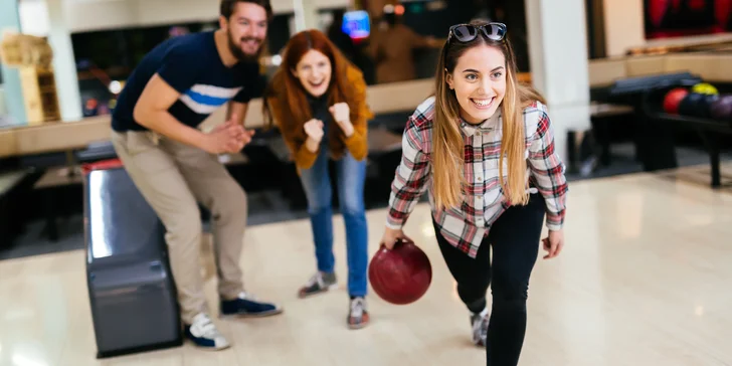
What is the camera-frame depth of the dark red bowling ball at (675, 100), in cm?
672.3
